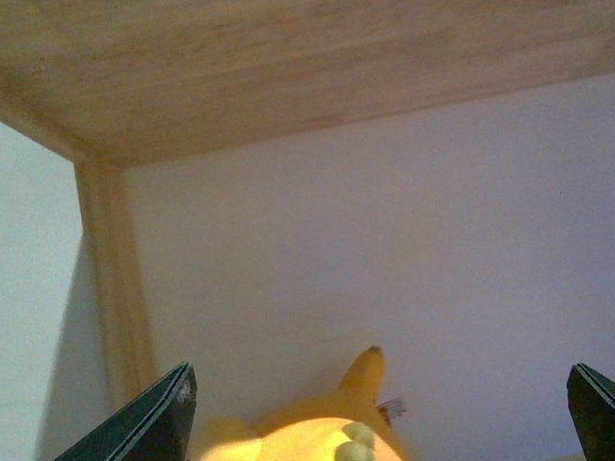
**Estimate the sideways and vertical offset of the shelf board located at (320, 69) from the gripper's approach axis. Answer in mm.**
left by 25 mm / up by 37 mm

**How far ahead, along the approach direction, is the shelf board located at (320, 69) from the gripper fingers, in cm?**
28.8 cm

